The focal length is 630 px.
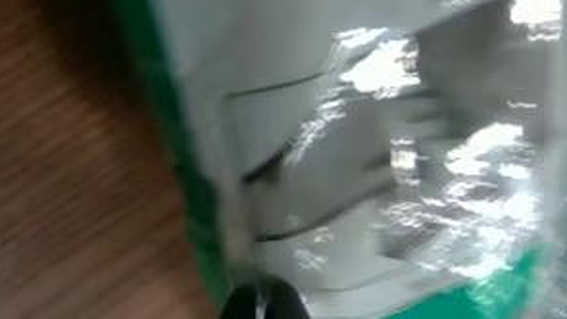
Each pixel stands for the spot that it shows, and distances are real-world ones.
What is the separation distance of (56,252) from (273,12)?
5.0 cm

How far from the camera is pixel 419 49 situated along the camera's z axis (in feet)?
0.264

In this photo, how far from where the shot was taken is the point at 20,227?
0.289 ft

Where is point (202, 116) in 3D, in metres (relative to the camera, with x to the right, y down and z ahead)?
(-0.010, -0.005, 0.077)

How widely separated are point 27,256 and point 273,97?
44 mm

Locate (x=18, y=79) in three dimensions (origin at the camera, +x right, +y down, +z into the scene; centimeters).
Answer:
(-3.3, -1.0, 7.7)

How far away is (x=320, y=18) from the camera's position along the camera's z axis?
0.236ft

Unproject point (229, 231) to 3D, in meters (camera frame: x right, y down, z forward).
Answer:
(-0.008, 0.010, 0.089)

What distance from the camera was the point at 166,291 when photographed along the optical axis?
0.108 meters

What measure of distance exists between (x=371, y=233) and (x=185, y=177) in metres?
0.029

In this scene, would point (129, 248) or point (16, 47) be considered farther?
point (129, 248)

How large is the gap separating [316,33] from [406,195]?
0.032 m

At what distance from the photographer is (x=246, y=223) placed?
0.290 ft

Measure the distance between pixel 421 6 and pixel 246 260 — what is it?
44 mm

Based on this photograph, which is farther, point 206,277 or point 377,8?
point 206,277

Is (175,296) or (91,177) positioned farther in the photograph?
(175,296)

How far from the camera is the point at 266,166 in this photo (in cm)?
8.2

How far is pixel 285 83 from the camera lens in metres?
0.075

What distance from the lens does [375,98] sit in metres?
0.082

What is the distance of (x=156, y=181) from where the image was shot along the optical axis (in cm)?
9.5

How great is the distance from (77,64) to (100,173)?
0.018m
